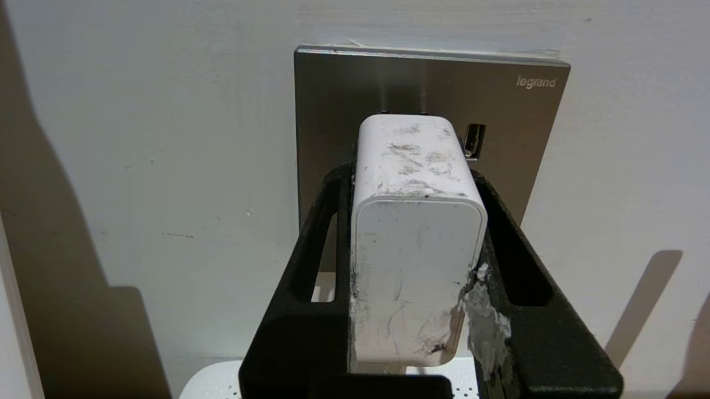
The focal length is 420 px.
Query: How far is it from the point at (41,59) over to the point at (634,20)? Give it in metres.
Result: 0.184 m
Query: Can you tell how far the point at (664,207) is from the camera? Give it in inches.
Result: 6.5 in
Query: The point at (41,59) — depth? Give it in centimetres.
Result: 12.9 cm
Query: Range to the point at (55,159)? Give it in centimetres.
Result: 14.8 cm
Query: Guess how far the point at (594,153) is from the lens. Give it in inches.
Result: 5.9 in
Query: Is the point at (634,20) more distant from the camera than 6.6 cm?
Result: Yes
